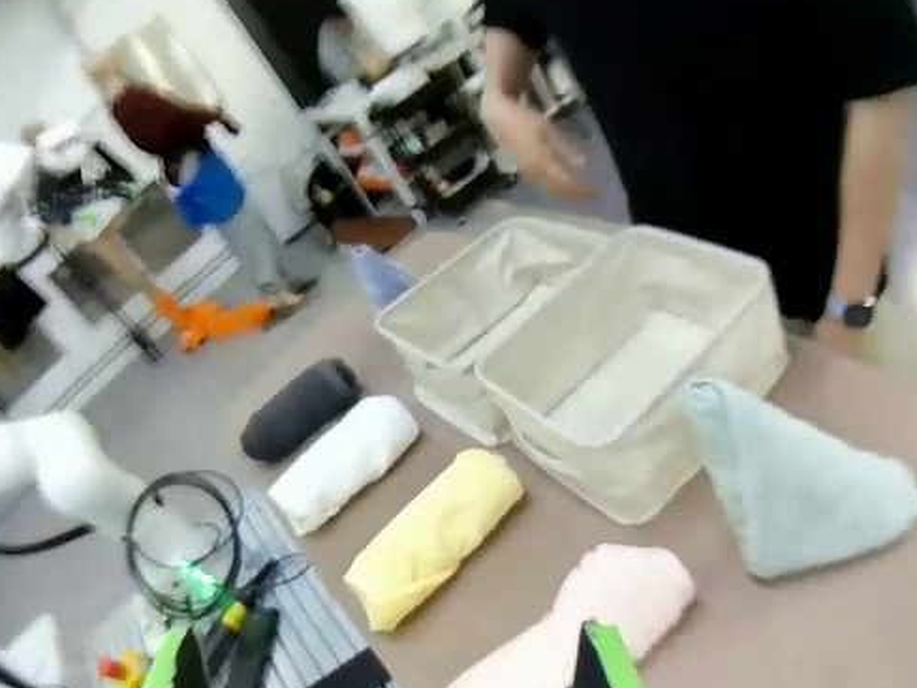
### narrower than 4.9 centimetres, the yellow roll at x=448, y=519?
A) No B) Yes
A)

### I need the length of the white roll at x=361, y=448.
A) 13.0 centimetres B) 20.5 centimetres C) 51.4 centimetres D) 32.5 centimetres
B)

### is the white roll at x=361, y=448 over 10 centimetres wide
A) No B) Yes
A)

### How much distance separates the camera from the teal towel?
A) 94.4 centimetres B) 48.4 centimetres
B)

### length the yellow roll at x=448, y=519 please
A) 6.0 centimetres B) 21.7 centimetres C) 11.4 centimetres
B)

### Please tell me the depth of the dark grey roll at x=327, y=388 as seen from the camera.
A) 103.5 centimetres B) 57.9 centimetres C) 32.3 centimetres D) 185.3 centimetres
A)

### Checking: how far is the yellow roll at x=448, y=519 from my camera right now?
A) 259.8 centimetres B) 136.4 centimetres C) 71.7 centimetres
C)

